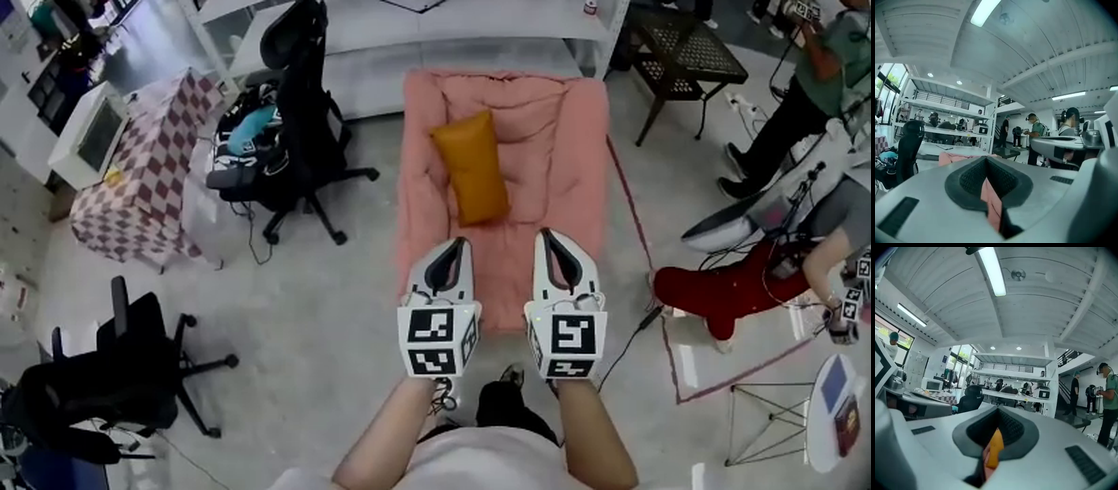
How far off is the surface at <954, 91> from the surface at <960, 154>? 4.0 ft
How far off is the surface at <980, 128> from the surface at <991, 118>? 1.1 ft
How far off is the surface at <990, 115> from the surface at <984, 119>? 0.6 ft
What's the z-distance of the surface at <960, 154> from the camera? 2.1 ft
